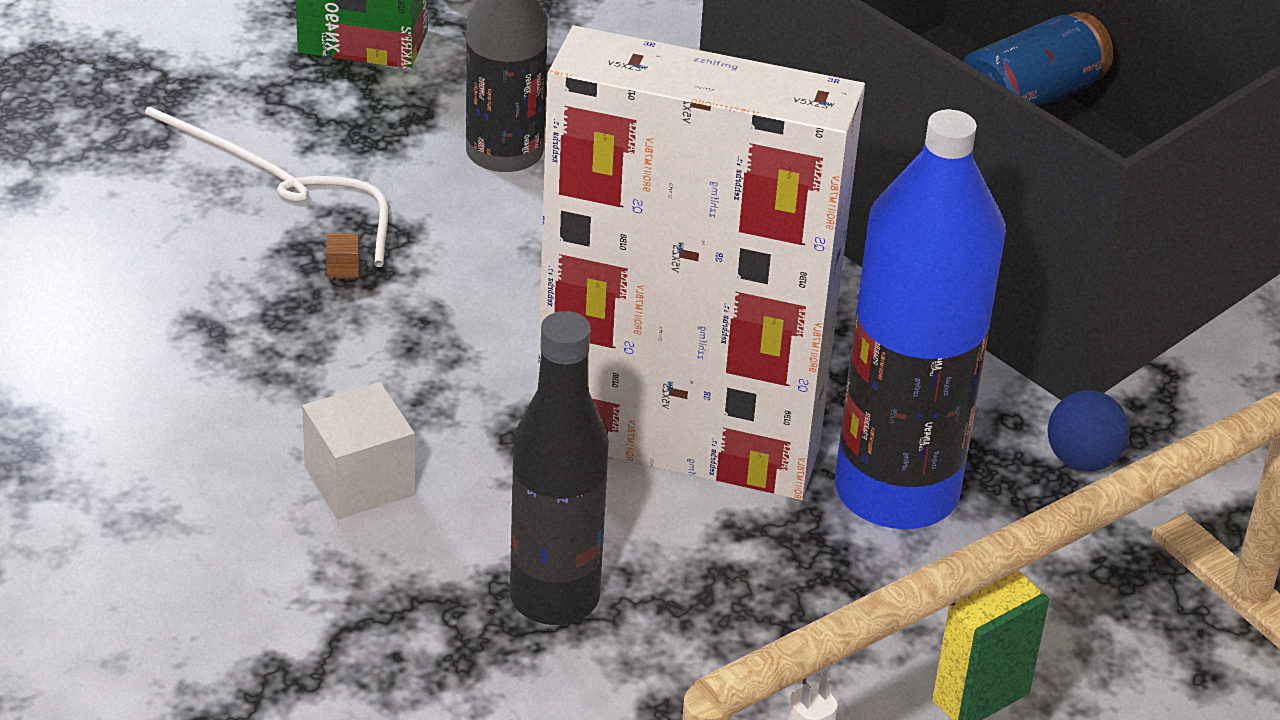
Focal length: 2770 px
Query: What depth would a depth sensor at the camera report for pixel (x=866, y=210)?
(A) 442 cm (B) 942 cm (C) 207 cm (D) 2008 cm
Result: C
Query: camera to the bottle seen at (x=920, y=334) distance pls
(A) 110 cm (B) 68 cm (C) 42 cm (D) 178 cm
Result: D
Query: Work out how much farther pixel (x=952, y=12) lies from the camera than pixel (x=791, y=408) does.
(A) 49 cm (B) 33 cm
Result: A
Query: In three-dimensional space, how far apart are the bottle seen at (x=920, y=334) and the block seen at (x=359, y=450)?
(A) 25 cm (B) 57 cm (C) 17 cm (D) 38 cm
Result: D
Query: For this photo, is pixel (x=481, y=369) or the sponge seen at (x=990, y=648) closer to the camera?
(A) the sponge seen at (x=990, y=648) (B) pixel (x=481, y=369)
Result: A
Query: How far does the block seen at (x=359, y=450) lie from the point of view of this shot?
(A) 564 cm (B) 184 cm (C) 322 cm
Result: B
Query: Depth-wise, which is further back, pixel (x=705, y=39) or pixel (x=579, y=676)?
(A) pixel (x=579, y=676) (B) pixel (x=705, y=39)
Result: B
